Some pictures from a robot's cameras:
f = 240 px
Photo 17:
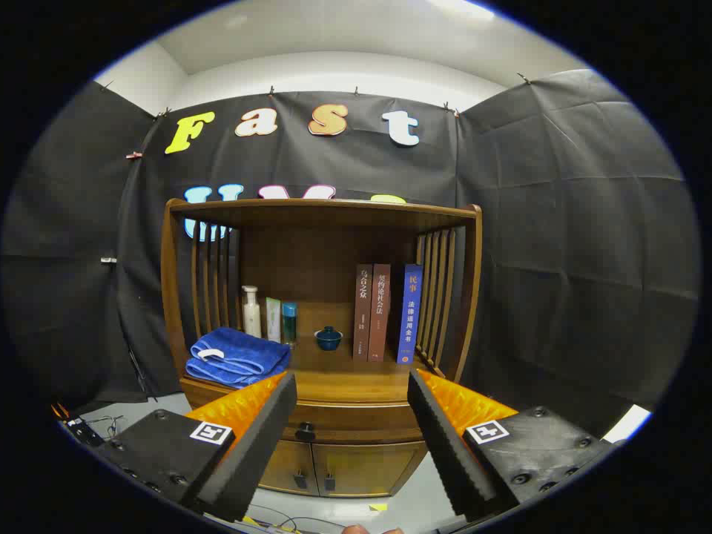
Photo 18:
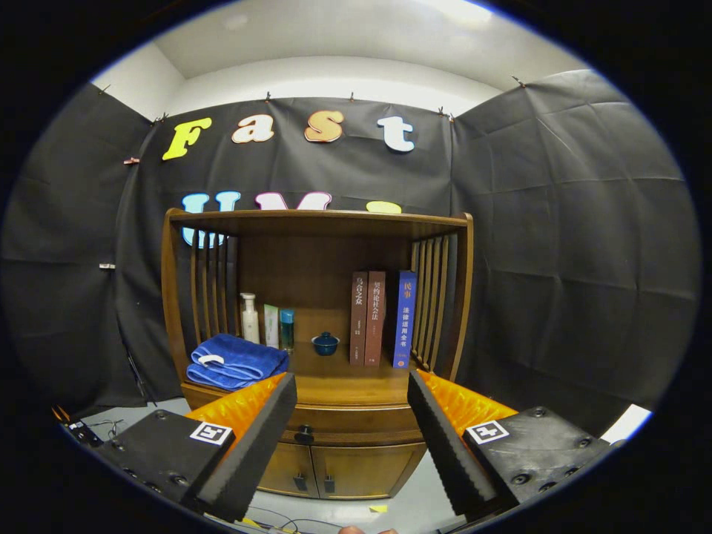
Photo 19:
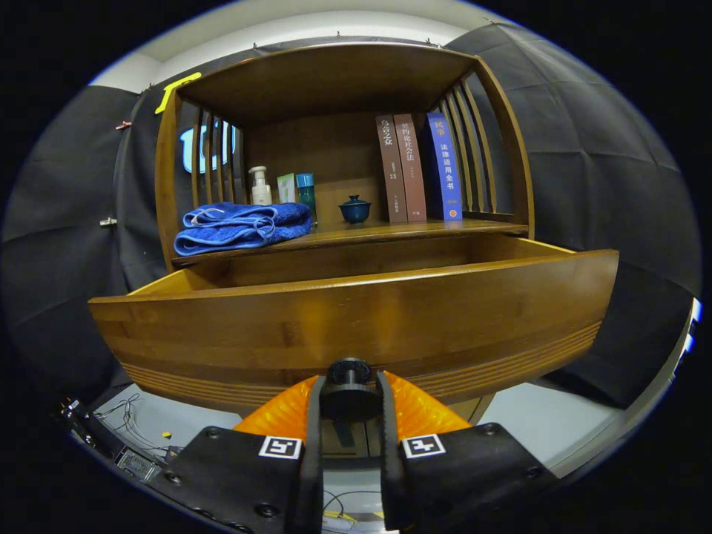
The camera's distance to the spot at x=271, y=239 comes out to 28.6 centimetres.
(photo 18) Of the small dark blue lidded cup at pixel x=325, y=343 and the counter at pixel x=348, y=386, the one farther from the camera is the small dark blue lidded cup.
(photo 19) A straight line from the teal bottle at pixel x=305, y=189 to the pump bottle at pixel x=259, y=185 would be 11.0 centimetres long.
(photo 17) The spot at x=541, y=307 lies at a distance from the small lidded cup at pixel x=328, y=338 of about 71.5 centimetres.
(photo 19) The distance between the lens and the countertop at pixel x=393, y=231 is 30.0 centimetres.
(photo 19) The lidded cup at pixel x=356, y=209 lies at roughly 50.2 centimetres from the camera.
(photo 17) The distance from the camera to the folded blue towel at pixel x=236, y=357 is 40.3 centimetres.
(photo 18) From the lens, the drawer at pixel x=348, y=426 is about 35.5 centimetres away.
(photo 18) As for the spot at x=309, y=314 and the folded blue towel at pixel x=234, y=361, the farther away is the spot at x=309, y=314.
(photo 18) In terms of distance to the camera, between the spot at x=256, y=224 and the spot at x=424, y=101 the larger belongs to the spot at x=424, y=101.
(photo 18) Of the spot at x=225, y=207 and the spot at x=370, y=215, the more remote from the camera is the spot at x=225, y=207.
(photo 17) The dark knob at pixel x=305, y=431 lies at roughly 33.7 centimetres from the camera.
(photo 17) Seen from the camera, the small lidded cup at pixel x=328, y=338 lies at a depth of 59.3 centimetres.
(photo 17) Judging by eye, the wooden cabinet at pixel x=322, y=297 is 70.6 centimetres from the camera.
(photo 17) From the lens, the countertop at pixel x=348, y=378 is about 45.8 centimetres away.
